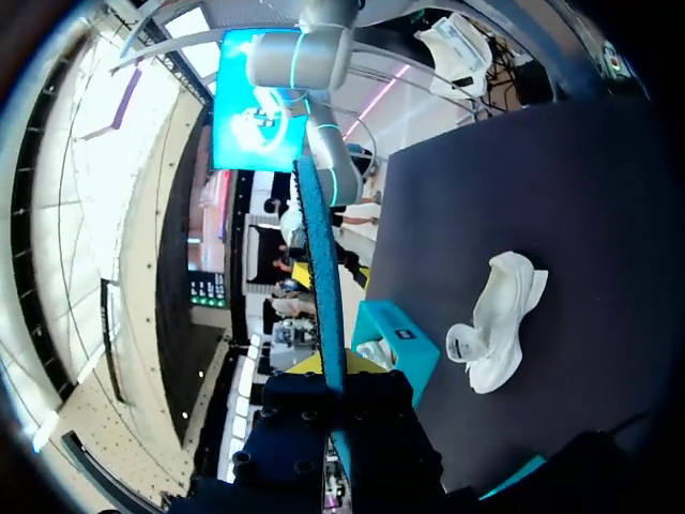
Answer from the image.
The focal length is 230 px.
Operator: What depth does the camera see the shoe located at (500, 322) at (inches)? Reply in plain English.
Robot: The shoe located at (500, 322) is at a depth of 11.2 inches.
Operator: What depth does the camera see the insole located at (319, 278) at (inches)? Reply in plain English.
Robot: The insole located at (319, 278) is at a depth of 2.8 inches.
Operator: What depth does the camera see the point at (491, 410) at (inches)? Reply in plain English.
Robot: The point at (491, 410) is at a depth of 12.9 inches.
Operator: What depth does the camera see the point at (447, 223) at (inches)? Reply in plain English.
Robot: The point at (447, 223) is at a depth of 23.1 inches.
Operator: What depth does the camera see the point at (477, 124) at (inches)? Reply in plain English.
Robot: The point at (477, 124) is at a depth of 17.3 inches.
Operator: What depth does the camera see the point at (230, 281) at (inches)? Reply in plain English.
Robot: The point at (230, 281) is at a depth of 247.0 inches.
